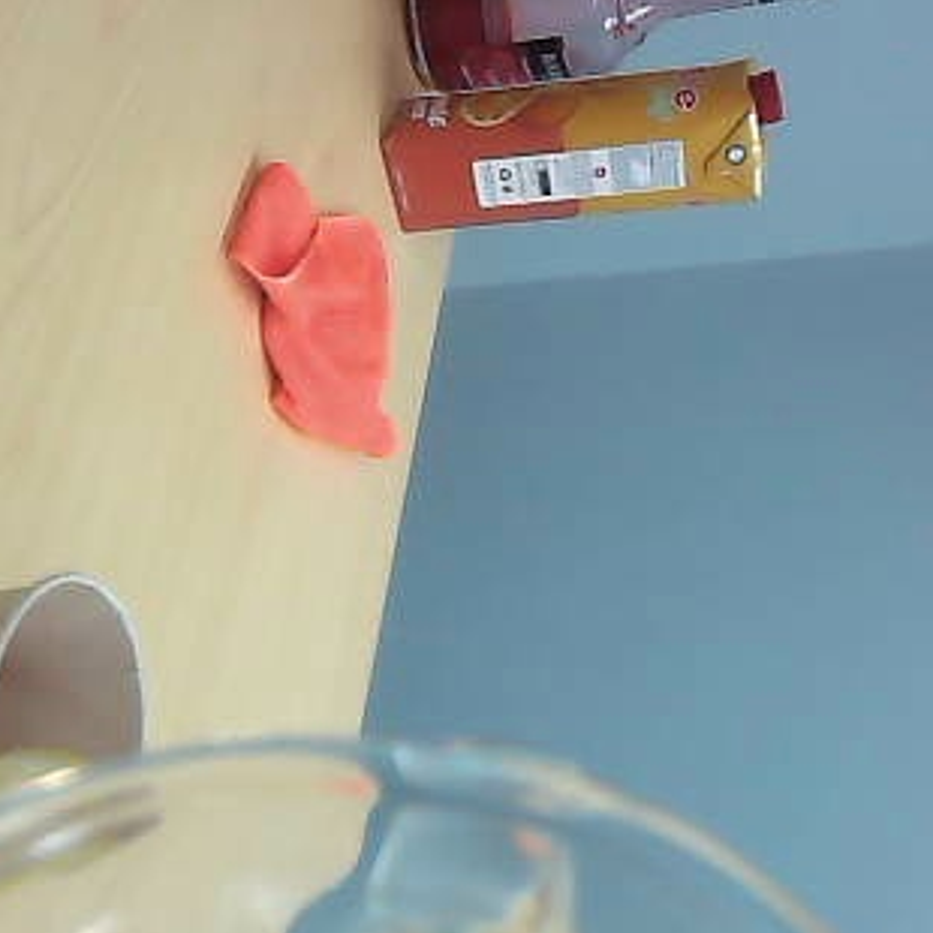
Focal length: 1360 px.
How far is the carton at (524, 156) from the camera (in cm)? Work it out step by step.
Real span ≈ 23.2 cm
Edge pixels: (385, 172), (759, 130)
Span in pixels = sqrt((759 - 385)^2 + (172 - 130)^2) = 376 px
Distance = focal length * real span / span in pixels = 1360 * 23.2 / 376 = 83.9 cm
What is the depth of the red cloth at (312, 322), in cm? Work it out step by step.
Real span ≈ 12.9 cm
Edge pixels: (305, 185), (319, 441)
Span in pixels = sqrt((319 - 305)^2 + (441 - 185)^2) = 256 px
Distance = focal length * real span / span in pixels = 1360 * 12.9 / 256 = 68.5 cm
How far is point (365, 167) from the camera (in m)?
0.828
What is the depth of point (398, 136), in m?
0.862
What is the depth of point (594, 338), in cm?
245.2
